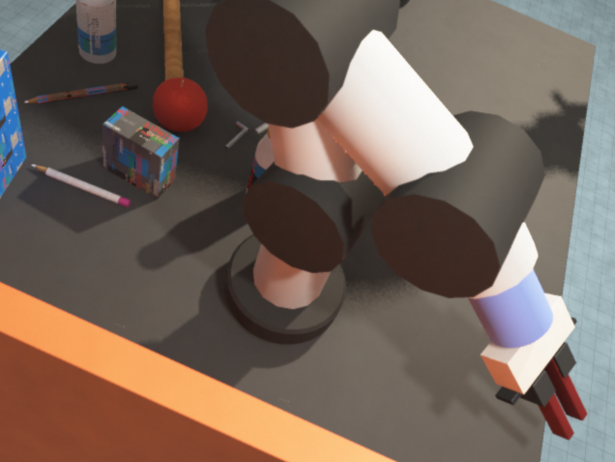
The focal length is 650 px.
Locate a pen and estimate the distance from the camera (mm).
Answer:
(84, 186), 797 mm

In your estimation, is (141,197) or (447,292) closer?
(447,292)

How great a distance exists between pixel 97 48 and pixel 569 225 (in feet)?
2.360

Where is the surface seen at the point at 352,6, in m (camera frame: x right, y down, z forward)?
(0.032, -0.161, 0.469)

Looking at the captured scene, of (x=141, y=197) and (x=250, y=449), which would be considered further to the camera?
(x=141, y=197)

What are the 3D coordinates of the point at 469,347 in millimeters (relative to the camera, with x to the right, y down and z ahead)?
(199, 143, 803)

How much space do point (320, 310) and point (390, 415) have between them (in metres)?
0.140

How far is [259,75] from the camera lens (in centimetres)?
48.7

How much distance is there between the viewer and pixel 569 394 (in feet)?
2.111

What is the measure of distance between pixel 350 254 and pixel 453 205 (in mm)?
376

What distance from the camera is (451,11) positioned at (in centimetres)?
120.0

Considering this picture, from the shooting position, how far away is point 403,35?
44.33 inches

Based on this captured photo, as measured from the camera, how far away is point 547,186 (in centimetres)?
99.6

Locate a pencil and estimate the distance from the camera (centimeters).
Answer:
(83, 93), 87.8 centimeters

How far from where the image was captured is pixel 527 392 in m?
0.620

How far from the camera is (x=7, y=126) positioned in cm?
73.0

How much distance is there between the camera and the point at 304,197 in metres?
0.554

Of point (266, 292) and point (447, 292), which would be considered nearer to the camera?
point (447, 292)

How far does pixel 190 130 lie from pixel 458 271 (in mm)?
486

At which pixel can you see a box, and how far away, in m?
[139,152], 0.767 m
